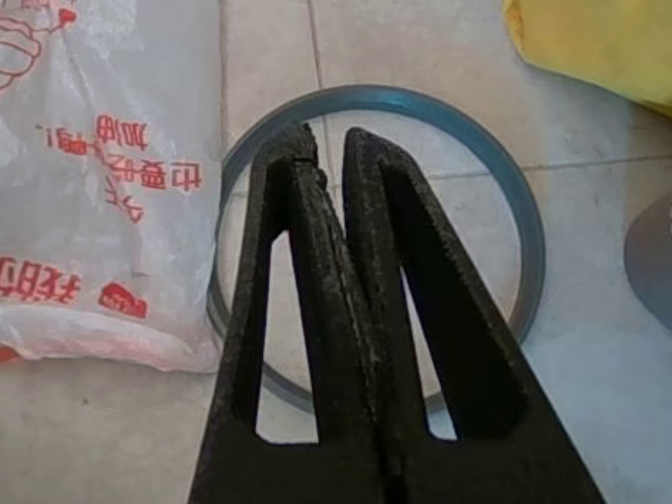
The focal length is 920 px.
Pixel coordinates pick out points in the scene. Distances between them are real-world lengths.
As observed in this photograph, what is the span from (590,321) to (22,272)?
1.372 feet

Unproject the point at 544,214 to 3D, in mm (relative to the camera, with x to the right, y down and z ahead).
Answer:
(158, -30, 722)

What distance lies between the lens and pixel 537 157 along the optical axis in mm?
732

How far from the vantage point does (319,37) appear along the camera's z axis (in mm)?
737

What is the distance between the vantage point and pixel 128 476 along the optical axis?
645 millimetres

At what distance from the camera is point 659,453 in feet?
2.25

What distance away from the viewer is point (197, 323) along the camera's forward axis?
65.3 cm

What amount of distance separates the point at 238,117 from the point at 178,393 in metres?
0.22

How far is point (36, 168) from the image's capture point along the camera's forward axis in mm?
630

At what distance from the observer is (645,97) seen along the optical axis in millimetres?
671

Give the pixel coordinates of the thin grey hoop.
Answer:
(479, 131)

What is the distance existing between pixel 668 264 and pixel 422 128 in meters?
0.21

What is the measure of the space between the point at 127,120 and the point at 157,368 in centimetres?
18.5

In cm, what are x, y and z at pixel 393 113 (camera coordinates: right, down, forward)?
(4.2, -11.1, 72.5)

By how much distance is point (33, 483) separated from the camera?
0.64 m
